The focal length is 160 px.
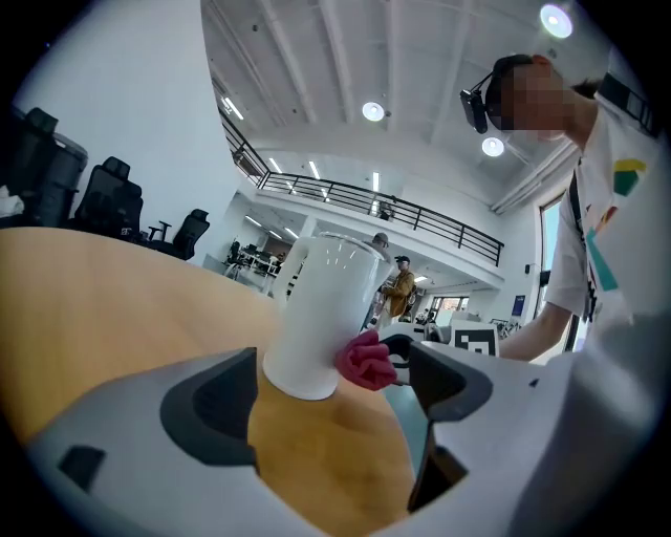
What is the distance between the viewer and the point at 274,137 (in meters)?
5.32

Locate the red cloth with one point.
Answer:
[365,359]

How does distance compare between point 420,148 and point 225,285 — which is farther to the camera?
point 420,148

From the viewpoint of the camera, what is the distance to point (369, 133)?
443.7 centimetres

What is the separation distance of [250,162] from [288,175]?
1.37 m

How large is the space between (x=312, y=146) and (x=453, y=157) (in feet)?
16.08

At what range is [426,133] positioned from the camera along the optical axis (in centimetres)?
376.3

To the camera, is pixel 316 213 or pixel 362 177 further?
pixel 362 177

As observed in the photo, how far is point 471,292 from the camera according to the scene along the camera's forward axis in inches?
164.14

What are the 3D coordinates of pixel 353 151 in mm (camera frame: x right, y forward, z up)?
(669, 4649, 4005)

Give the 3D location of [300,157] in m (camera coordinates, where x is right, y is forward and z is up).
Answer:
(-1.548, 6.305, 5.100)

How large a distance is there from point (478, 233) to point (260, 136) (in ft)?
29.61

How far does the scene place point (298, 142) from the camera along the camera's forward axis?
16.711 ft

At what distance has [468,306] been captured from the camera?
408.6 cm

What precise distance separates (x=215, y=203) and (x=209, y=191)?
27.2 cm

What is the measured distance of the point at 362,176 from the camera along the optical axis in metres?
6.21

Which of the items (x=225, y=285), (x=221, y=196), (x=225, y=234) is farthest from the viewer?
(x=225, y=234)

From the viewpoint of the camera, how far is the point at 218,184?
2.27 m
